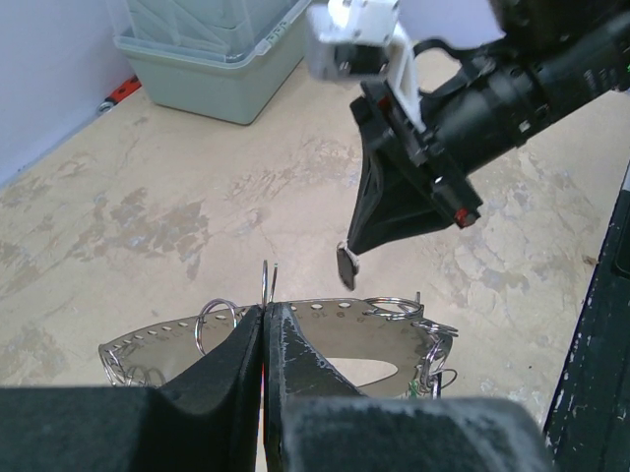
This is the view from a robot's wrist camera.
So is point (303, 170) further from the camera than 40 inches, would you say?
No.
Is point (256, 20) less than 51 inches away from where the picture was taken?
Yes.
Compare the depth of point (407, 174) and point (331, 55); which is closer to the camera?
point (331, 55)
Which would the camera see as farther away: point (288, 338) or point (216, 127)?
point (216, 127)
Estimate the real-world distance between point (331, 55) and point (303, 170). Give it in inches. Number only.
14
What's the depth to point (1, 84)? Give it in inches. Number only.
22
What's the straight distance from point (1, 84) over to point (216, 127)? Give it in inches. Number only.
12
